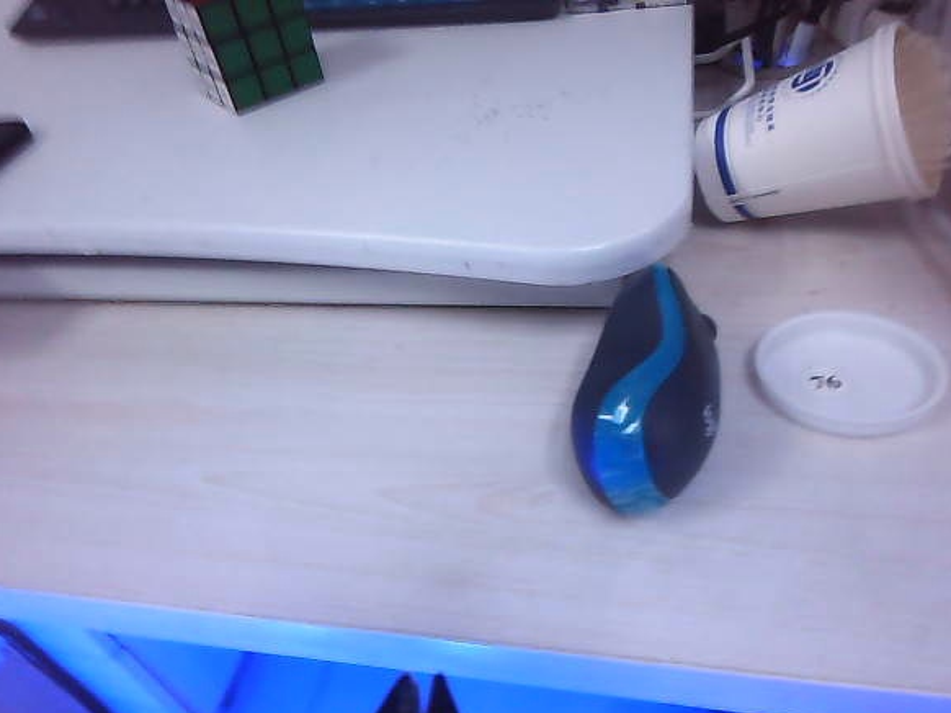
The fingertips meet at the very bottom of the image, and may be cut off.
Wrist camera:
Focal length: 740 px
[request] What distance lies between the rounded blue mouse and the tips of the gripper? (in centimetres)
[reply] 15.2 cm
